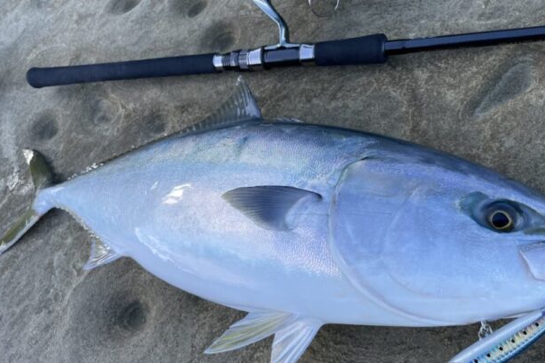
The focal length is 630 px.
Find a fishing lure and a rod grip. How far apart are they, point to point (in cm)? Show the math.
Fishing lure: at (505, 341), depth ≈ 59.8 cm
Rod grip: at (121, 71), depth ≈ 106.7 cm
Offset across the image ≈ 62.0 cm
Depth offset = 106.7 − 59.8 = 46.9 cm
Distance = √(offset across the image² + depth offset²) = √(62.0² + 46.9²) = 77.7 cm
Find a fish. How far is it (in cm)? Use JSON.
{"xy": [328, 227], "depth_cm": 67.5}
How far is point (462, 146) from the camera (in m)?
0.842
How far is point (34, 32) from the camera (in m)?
1.295
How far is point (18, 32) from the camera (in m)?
1.315
